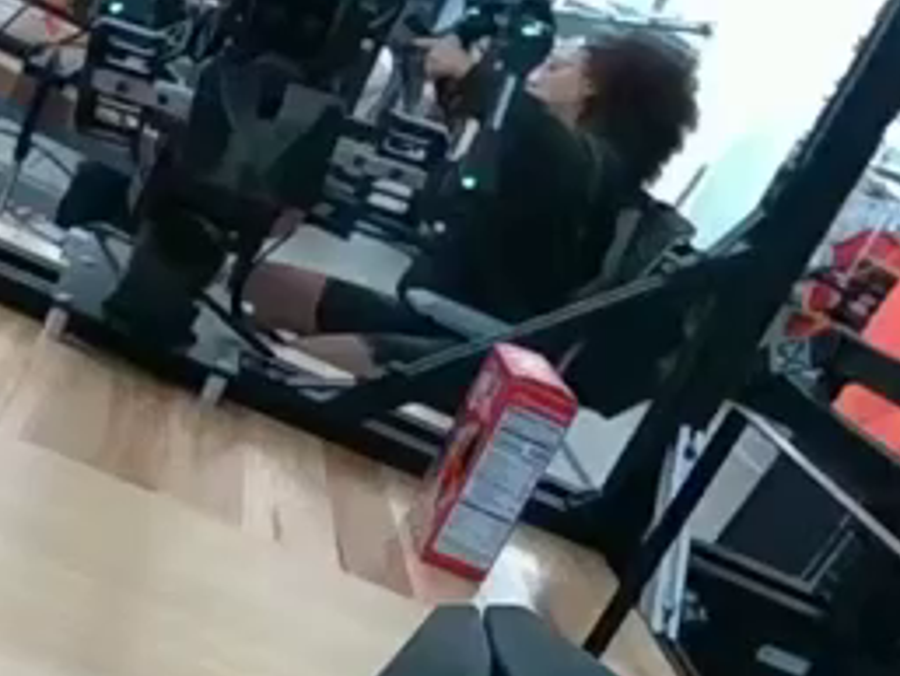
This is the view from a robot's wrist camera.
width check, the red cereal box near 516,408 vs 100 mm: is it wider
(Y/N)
N.
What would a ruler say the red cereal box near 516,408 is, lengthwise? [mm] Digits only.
133
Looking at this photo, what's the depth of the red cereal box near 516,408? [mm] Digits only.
639
